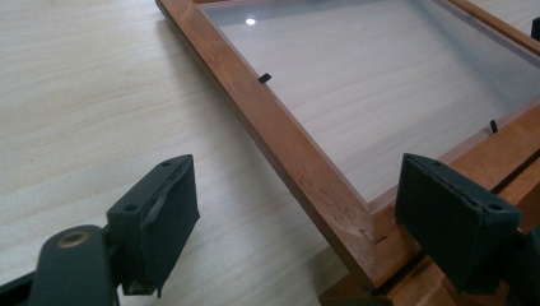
Prompt: How much farther from the camera is the point at (27, 189) than the point at (138, 195)?
Response: 5 cm

